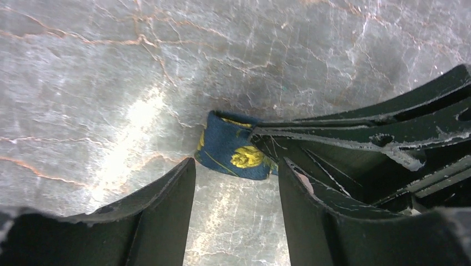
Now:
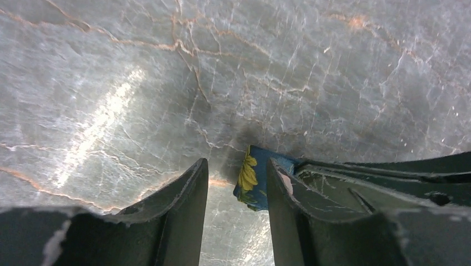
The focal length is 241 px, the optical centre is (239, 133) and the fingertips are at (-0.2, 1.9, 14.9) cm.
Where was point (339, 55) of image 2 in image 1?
[298, 29]
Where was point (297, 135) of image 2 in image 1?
[266, 109]
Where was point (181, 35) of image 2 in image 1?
[143, 30]
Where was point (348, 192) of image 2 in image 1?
[300, 151]
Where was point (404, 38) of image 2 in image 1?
[365, 4]
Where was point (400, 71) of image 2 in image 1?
[367, 36]
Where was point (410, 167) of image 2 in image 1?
[362, 113]
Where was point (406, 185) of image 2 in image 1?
[351, 132]
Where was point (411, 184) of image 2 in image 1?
[357, 131]
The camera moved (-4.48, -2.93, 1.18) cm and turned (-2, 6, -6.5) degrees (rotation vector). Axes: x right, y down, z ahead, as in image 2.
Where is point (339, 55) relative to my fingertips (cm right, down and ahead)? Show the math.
Match in image 1: (298, 29)
Lens distortion: small
With the camera's turn undone = (298, 29) rotated by (2, -6, 6.5) degrees = (284, 27)
Disparity in x = 284 - 339 = -55 px
Pixels from centre = 284 - 239 = 45 px
Depth = (focal length * move right - pixels from centre * move ahead) / disparity = (241 * (-4.48) - 45 * 1.18) / (-55) = (-1079.68 - 53.1) / (-55) = -1132.78 / (-55) = 20.6 cm
Right of the camera = (x - centre x) * depth / focal length = (339 - 239) * 20.6 / 241 = 8.5 cm
Down from the camera = (y - centre y) * depth / focal length = (55 - 133) * 20.6 / 241 = -6.7 cm
Offset = (right, down, depth) - fingertips = (8.5, -6.7, 20.6) - (-0.2, 1.9, 14.9) = (8.7, -8.6, 5.7) cm
Would the fingertips close on that exact spot? no
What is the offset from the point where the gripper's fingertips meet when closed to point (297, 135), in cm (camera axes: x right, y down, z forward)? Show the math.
Match in image 1: (266, 109)
Lens distortion: small
With the camera's turn undone = (266, 109) rotated by (2, -6, 6.5) degrees = (244, 102)
Disparity in x = 244 - 297 = -53 px
Pixels from centre = 244 - 239 = 5 px
Depth = (focal length * move right - pixels from centre * move ahead) / disparity = (241 * (-4.48) - 5 * 1.18) / (-53) = (-1079.68 - 5.9) / (-53) = -1085.58 / (-53) = 20.5 cm
Right of the camera = (x - centre x) * depth / focal length = (297 - 239) * 20.5 / 241 = 4.9 cm
Down from the camera = (y - centre y) * depth / focal length = (135 - 133) * 20.5 / 241 = 0.2 cm
Offset = (right, down, depth) - fingertips = (4.9, 0.2, 20.5) - (-0.2, 1.9, 14.9) = (5.1, -1.7, 5.6) cm
Would the fingertips close on that exact spot? no
